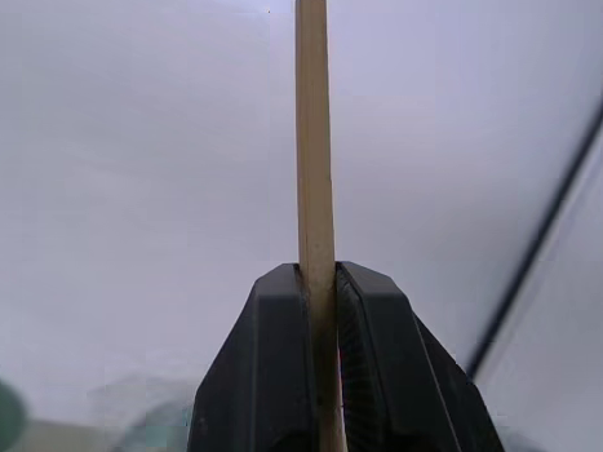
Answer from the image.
Q1. Estimate the true distance between point (340, 337) and point (376, 391). (in cm)
A1. roughly 2.4cm

Q2. Estimate the true distance between point (346, 351) and point (12, 447). (in cm)
A2. roughly 42.6cm

Q3. Estimate the true distance between point (539, 239) and point (22, 422). (in cm)
A3. roughly 69.4cm

Q4. From where this photo was taken, how far away is point (346, 351) in cm?
A4. Estimated at 7.8cm.

